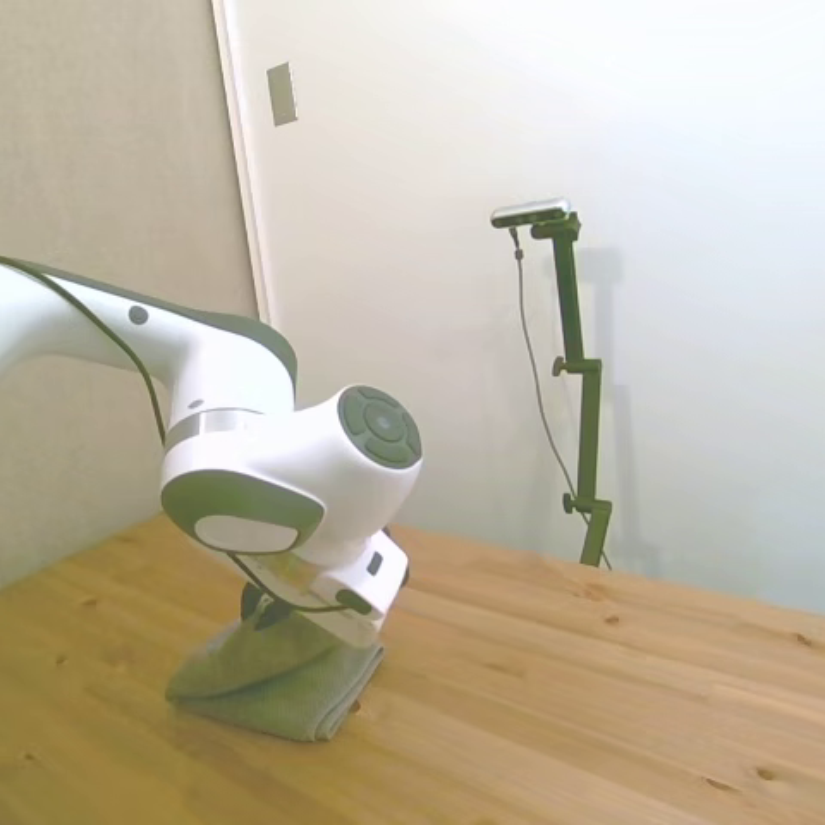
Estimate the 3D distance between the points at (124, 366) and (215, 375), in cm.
7.7
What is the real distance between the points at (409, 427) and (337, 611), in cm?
21.6
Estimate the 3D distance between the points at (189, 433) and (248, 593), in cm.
26.3
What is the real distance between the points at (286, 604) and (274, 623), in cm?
4.5
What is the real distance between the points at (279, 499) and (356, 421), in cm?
7.2
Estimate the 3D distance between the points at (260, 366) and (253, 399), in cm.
3.3
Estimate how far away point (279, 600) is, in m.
0.640
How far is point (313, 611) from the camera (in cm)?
61.1
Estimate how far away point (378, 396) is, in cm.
46.7
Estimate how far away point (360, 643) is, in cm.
60.9
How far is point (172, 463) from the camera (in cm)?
45.0
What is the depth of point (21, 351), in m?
0.429
